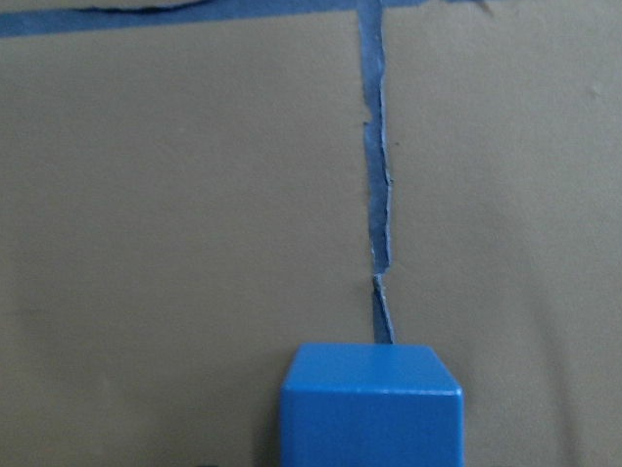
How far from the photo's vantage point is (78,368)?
180 millimetres

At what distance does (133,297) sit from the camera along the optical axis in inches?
7.02

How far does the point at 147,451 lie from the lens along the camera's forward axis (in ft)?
0.586

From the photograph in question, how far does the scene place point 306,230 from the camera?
0.174 m

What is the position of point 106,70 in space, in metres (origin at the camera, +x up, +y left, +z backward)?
(0.064, 0.081, -0.178)

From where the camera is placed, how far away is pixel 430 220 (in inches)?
6.74

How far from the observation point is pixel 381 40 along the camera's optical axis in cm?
17.2

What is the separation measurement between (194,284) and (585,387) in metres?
0.153

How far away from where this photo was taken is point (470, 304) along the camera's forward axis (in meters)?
0.171

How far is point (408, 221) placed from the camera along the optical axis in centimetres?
17.2

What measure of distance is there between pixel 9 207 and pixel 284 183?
0.111 metres

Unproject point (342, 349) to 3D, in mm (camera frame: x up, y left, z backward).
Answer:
(-42, -11, -164)

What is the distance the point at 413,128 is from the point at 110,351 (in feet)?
0.481

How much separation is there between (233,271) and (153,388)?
0.184 feet

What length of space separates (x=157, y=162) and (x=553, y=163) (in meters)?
0.151

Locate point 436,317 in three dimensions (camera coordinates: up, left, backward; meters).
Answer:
(-0.032, -0.047, -0.171)

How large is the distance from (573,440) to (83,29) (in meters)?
0.246

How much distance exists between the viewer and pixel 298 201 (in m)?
0.174
